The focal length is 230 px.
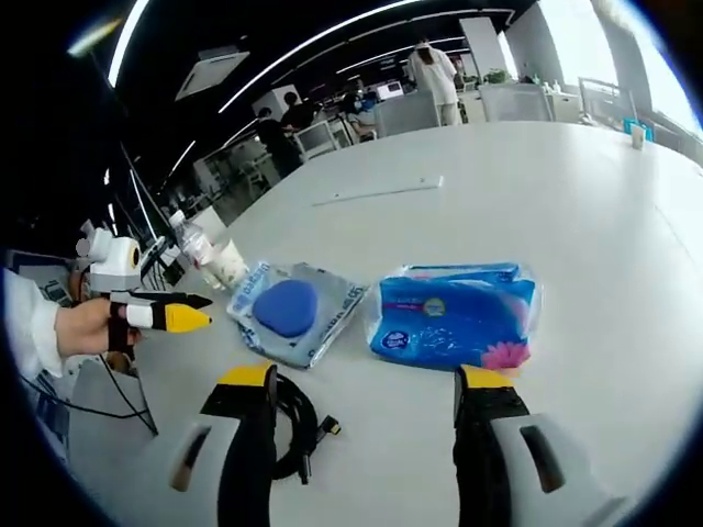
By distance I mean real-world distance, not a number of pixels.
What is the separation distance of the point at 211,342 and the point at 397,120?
1482 mm

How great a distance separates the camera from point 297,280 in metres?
0.294

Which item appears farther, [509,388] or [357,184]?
[357,184]

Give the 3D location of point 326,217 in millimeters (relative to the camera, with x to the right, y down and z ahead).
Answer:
(-67, -95, 439)

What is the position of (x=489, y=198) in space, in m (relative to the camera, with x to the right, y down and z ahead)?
(0.191, -0.103, 0.297)

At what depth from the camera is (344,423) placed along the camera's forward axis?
5.92 inches

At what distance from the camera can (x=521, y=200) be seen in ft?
0.868

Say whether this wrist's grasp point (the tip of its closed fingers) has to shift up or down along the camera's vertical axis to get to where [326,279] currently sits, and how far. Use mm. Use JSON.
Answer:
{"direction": "up", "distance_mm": 40}

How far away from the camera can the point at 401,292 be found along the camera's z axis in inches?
7.50

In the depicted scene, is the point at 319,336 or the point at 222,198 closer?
the point at 319,336

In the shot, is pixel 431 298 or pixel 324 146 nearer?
pixel 431 298

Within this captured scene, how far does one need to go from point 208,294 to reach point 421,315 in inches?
17.08

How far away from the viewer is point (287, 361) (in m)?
0.213

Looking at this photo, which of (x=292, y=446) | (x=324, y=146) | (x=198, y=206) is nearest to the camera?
(x=292, y=446)

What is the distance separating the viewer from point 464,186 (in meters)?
0.348

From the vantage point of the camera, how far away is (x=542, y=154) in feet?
1.140

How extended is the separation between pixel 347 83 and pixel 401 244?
3.708 meters

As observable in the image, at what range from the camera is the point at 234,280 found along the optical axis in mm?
339

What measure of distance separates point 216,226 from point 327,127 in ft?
5.732

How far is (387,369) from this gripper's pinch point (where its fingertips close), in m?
0.056

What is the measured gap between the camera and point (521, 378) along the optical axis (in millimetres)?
123

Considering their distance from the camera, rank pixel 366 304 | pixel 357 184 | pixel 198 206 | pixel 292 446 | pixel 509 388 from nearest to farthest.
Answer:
pixel 509 388 < pixel 292 446 < pixel 366 304 < pixel 357 184 < pixel 198 206

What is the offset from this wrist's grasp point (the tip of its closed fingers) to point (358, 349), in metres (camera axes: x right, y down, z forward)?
(-0.013, 0.019, 0.072)

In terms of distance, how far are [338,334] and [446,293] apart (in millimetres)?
110

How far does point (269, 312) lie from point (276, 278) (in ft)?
0.216

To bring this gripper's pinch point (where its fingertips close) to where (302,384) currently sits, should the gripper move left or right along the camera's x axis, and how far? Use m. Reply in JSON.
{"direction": "left", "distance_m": 0.065}

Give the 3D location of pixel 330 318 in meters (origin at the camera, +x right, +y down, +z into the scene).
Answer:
(-0.031, 0.053, 0.228)
